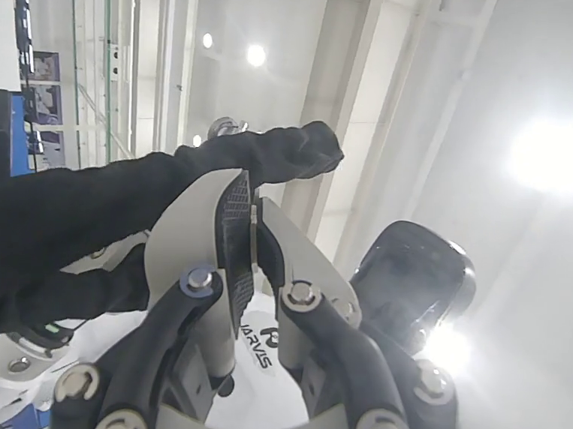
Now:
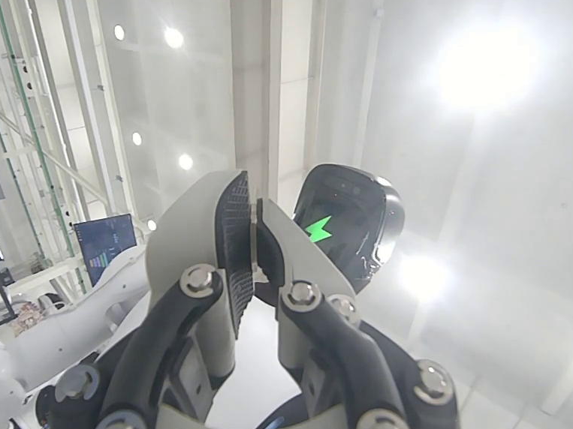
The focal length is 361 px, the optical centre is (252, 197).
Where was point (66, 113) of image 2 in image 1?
[140, 103]
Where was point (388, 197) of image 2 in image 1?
[467, 270]
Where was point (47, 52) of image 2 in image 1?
[139, 44]
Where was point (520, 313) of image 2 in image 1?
[543, 418]
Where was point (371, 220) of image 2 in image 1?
[444, 289]
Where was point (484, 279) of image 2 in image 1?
[512, 373]
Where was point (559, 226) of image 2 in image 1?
out of view
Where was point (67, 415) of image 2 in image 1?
on the gripper
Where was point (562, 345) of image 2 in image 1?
out of view
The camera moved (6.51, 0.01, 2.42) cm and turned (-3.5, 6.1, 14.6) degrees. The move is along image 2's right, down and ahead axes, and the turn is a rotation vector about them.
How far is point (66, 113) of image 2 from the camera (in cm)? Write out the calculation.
Same point in image 1: (140, 103)
Lens distortion: small
With the camera's turn undone = (140, 103) rotated by (3.5, -6.1, -14.6) degrees = (70, 113)
Shift in x = 70 - 66 = 4 px, too small to triangulate
Depth ≈ 592.3 cm
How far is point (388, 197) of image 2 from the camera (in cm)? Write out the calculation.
Same point in image 1: (467, 270)
Lens distortion: small
With the camera's turn undone = (467, 270) rotated by (3.5, -6.1, -14.6) degrees = (425, 196)
Shift in x = 425 - 388 = 37 px
Pixels from centre = 425 - 252 = 173 px
Depth = (focal length * move right - pixels from centre * move ahead) / shift = (361 * 6.51 - 173 * 2.42) / 37 = (2350.11 - 418.66) / 37 = 1931.45 / 37 = 52.2 cm
